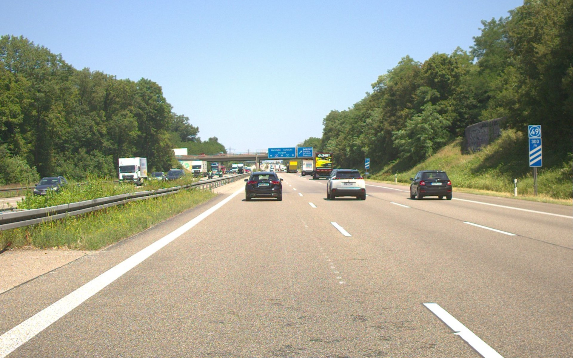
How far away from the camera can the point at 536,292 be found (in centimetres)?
1270

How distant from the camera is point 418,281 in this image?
13.9 m

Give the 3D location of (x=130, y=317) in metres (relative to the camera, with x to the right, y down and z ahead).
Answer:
(-1.59, 1.45, 10.50)

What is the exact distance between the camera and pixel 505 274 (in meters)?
14.7

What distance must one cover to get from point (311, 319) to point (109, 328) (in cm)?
204

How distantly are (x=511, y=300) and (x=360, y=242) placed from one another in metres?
9.40

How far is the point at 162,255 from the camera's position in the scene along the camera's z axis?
18.0 metres

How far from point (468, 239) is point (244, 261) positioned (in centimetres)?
690

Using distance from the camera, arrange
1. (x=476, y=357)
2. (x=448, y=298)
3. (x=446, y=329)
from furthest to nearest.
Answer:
(x=448, y=298) → (x=446, y=329) → (x=476, y=357)

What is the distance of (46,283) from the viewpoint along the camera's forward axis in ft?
44.3

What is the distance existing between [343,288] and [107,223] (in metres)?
12.5

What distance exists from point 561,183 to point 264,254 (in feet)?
120

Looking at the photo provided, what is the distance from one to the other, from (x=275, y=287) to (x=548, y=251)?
7.49m

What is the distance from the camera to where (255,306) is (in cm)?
1119

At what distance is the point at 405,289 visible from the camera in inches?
509

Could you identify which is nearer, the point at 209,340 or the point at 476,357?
the point at 476,357

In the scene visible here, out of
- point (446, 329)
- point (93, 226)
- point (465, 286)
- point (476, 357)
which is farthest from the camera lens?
point (93, 226)

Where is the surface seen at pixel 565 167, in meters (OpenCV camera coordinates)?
(16.86, -0.49, 61.26)

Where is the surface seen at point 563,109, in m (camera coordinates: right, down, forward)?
(18.57, -4.34, 68.00)

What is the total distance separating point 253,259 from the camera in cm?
1718

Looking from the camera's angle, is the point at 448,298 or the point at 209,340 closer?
the point at 209,340

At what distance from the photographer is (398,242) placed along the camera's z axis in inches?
826

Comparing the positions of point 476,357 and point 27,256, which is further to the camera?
point 27,256
